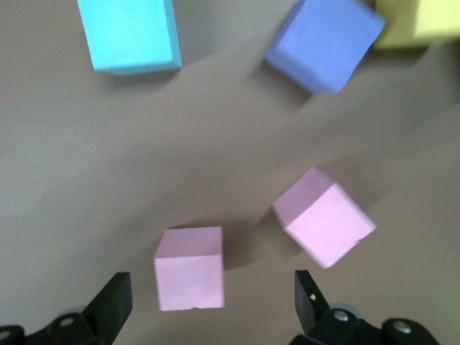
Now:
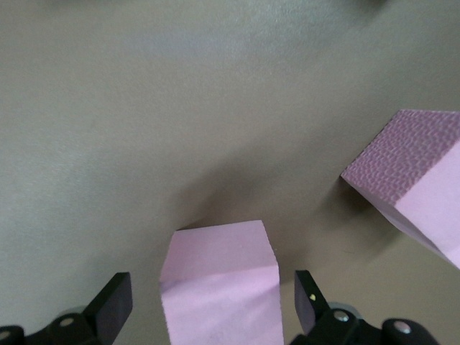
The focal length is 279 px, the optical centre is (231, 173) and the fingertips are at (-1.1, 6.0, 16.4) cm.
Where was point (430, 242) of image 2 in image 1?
[310, 249]
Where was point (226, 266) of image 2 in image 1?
[193, 253]
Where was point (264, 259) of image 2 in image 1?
[215, 250]
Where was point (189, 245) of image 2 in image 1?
[174, 239]
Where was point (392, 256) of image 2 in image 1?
[305, 256]
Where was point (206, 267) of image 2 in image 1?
[182, 254]
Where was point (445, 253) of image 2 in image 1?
[317, 255]
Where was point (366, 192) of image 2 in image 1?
[280, 217]
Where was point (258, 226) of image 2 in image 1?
[217, 230]
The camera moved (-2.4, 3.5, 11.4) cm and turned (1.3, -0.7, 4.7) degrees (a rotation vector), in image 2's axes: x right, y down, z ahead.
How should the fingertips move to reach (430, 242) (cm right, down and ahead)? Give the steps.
Same point in image 1: (310, 249)
Lens distortion: small
With the camera's turn undone = (310, 249) rotated by (-1.3, 0.7, -4.7) degrees = (320, 249)
Disparity in x = 320 - 430 = -110 px
Pixels from centre = 320 - 231 = 89 px
Depth = (focal length × move right - pixels from centre × move ahead) / disparity = (279 × (-2.4) - 89 × 11.4) / (-110) = (-669.6 - 1014.6) / (-110) = -1684.2 / (-110) = 15.3 cm
Right of the camera ≈ 11.1 cm
Down from the camera ≈ 3.8 cm
Offset = (right, down, depth) - fingertips = (11.1, 3.8, 15.3) - (-1.1, 6.0, 16.4) = (12.2, -2.2, -1.1) cm
If I closed now, would that point be between the fingertips? no
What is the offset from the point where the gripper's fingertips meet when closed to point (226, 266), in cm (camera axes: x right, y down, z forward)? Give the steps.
Same point in image 1: (193, 253)
Lens distortion: small
With the camera's turn undone = (193, 253) rotated by (-1.3, 0.7, -4.7) degrees = (203, 262)
Disparity in x = 203 - 226 = -23 px
Pixels from centre = 203 - 231 = -28 px
Depth = (focal length × move right - pixels from centre × move ahead) / disparity = (279 × (-2.4) - (-28) × 11.4) / (-23) = (-669.6 - (-319.2)) / (-23) = -350.4 / (-23) = 15.2 cm
Right of the camera = (x - centre x) × depth / focal length = (226 - 231) × 15.2 / 279 = -0.3 cm
Down from the camera = (y - centre y) × depth / focal length = (266 - 173) × 15.2 / 279 = 5.1 cm
Offset = (right, down, depth) - fingertips = (-0.3, 5.1, 15.2) - (-1.1, 6.0, 16.4) = (0.8, -0.9, -1.2) cm
If I closed now, would that point be between the fingertips? yes
